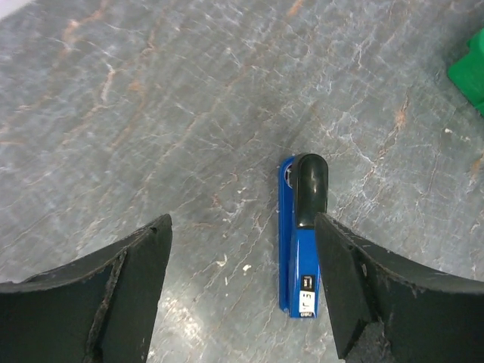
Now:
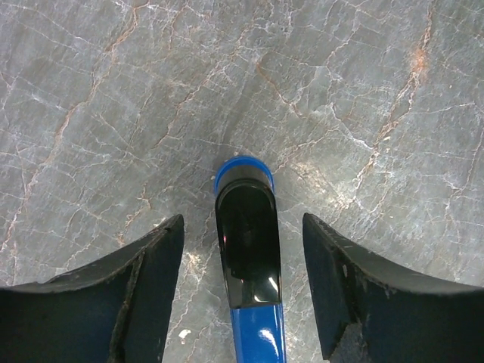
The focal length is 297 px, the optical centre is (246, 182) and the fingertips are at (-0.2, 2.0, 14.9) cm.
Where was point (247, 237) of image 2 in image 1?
[313, 189]
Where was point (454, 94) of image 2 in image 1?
[420, 138]
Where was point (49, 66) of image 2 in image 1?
[190, 90]
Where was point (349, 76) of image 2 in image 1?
[361, 119]
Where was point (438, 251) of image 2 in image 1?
[411, 231]
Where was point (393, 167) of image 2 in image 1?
[385, 175]
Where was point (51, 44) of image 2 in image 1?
[194, 78]
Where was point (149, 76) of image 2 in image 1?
[247, 103]
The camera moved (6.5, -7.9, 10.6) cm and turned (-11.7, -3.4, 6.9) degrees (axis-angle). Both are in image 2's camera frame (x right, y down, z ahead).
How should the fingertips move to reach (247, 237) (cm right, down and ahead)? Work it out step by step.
Match in image 1: (313, 189)
Lens distortion: small
With the camera's turn undone = (313, 189) rotated by (11.7, 3.4, -6.9) degrees = (330, 118)
Disparity in y = 118 - 237 = -119 px
Pixels from centre = 118 - 182 = -64 px
Depth = (focal length · move down - pixels from centre · move ahead) / disparity = (297 · (-7.9) - (-64) · 10.6) / (-119) = (-2346.3 - (-678.4)) / (-119) = -1667.9 / (-119) = 14.0 cm
Right of the camera = (x - centre x) · depth / focal length = (247 - 246) · 14.0 / 297 = 0.0 cm
Down from the camera = (y - centre y) · depth / focal length = (237 - 182) · 14.0 / 297 = 2.6 cm
Offset = (right, down, depth) - fingertips = (0.0, 2.6, 14.0) - (-0.2, 2.0, 14.9) = (0.2, 0.6, -0.9) cm
Is that point where the fingertips would close? yes
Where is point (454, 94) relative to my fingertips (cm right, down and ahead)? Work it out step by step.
Match in image 1: (420, 138)
Lens distortion: small
With the camera's turn undone = (420, 138) rotated by (11.7, 3.4, -6.9) degrees = (445, 46)
Disparity in y = 46 - 94 = -48 px
Pixels from centre = 46 - 182 = -136 px
Depth = (focal length · move down - pixels from centre · move ahead) / disparity = (297 · (-7.9) - (-136) · 10.6) / (-48) = (-2346.3 - (-1441.6)) / (-48) = -904.7 / (-48) = 18.8 cm
Right of the camera ≈ 13.4 cm
Down from the camera ≈ -5.6 cm
Offset = (right, down, depth) - fingertips = (13.4, -5.6, 18.8) - (-0.2, 2.0, 14.9) = (13.6, -7.6, 3.9) cm
Is that point where the fingertips would close? no
